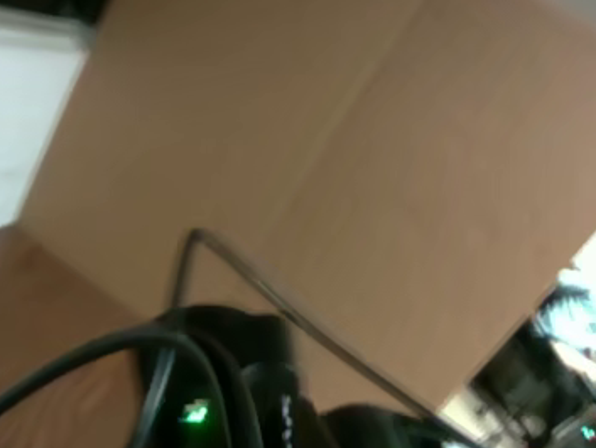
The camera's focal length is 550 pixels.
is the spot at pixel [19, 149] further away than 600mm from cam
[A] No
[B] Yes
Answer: B
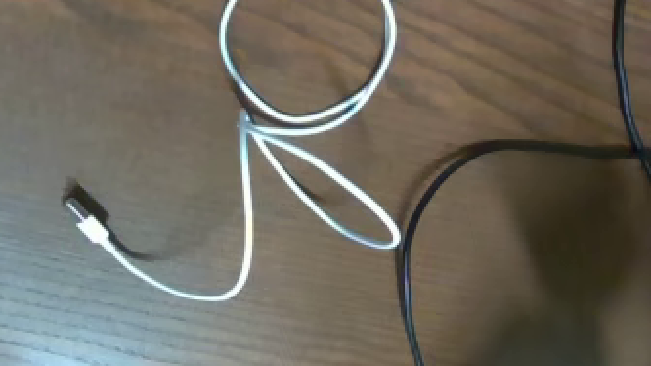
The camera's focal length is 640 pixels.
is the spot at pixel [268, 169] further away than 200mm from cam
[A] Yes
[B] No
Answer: A
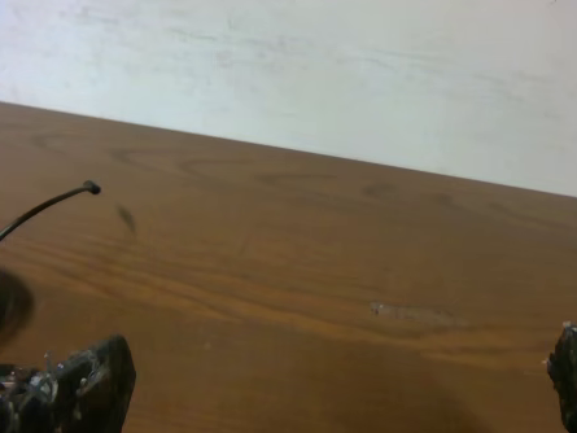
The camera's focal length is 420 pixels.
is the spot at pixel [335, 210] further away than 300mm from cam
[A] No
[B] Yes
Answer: B
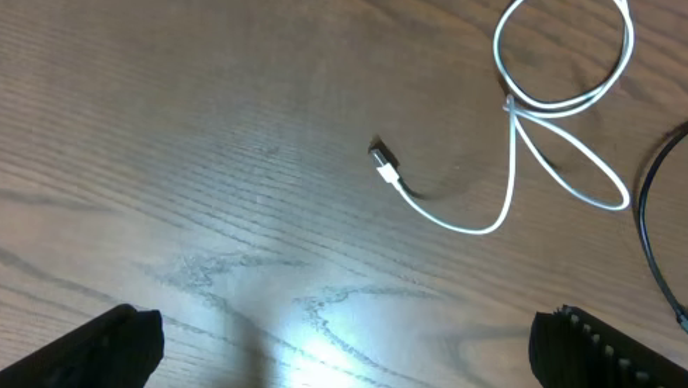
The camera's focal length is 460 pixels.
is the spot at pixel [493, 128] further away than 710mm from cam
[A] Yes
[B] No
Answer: B
